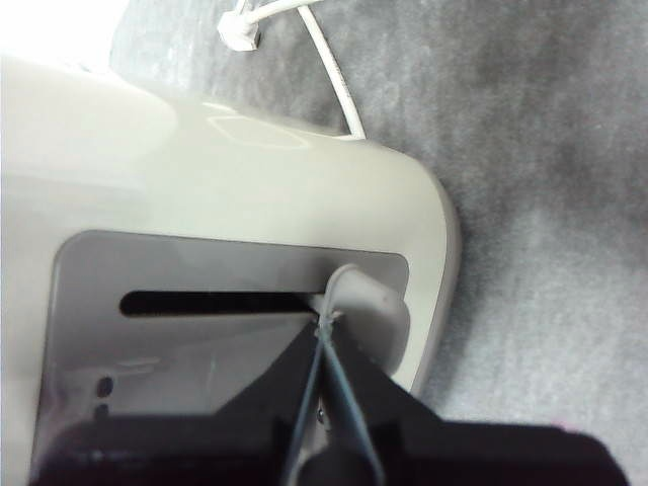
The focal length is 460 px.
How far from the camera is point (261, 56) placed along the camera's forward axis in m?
0.363

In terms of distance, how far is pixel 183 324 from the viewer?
4.63 inches

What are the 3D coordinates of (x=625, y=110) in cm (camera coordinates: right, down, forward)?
(9.8, -4.4, 15.2)

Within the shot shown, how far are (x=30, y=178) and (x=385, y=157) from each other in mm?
119

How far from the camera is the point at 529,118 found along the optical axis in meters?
0.179

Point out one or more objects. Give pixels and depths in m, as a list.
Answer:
- lever (367, 302): 0.138 m

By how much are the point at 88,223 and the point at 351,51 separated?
0.211 meters

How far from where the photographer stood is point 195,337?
0.396ft

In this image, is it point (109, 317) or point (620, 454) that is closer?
point (109, 317)

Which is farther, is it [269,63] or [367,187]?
[269,63]

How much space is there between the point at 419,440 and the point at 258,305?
0.275 ft

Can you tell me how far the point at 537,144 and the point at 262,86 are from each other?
0.242 m

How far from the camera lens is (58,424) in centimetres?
10.8

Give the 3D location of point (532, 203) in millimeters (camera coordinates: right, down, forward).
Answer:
(77, -15, 176)

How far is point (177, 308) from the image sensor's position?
0.120 m

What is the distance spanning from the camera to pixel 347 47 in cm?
27.3

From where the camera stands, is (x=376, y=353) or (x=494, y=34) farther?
(x=494, y=34)

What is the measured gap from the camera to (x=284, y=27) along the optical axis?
13.26 inches
